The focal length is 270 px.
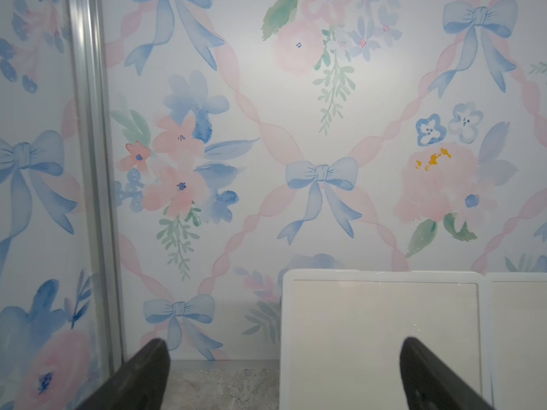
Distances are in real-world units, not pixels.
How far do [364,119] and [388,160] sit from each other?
8.9 cm

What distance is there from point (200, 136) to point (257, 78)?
14.2cm

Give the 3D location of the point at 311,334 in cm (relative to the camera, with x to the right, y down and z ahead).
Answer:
(4.1, 12.8, 28.2)

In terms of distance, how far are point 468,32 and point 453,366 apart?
1.727ft

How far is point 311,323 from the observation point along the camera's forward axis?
282 mm

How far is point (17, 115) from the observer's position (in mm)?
348

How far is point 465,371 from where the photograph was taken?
0.930 ft

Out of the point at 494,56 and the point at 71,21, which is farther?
the point at 494,56

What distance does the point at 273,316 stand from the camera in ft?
1.847

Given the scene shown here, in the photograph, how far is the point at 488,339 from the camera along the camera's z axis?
0.942ft

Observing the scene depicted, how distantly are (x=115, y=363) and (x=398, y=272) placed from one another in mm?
556

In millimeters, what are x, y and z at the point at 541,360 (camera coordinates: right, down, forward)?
(333, 180, 317)

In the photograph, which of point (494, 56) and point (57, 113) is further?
point (494, 56)

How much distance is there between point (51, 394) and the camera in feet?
1.376

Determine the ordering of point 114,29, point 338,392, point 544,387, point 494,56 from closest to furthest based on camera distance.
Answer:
point 338,392 < point 544,387 < point 114,29 < point 494,56

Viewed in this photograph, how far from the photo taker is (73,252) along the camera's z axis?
0.455 m

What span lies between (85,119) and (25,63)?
99mm

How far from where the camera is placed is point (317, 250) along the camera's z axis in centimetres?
54.0

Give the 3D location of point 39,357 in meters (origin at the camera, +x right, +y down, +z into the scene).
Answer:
(-0.331, 0.202, 0.395)

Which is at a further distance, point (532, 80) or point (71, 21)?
point (532, 80)

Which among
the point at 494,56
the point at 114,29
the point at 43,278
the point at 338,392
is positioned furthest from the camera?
the point at 494,56

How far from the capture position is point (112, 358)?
1.749ft

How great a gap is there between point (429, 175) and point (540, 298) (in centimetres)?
25.9
